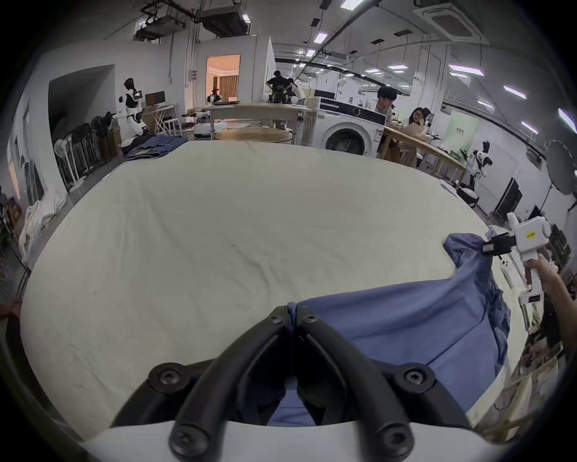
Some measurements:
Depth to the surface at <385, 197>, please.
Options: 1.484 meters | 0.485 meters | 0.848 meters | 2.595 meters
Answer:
0.485 meters
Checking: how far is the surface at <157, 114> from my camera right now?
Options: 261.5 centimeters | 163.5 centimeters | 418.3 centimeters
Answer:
261.5 centimeters
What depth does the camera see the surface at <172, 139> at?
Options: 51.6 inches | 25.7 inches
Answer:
25.7 inches
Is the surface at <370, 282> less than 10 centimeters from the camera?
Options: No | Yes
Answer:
No
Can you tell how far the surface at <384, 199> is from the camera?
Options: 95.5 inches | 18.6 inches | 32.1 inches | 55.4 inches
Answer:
18.6 inches
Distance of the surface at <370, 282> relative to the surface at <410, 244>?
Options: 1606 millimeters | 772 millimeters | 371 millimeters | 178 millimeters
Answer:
178 millimeters
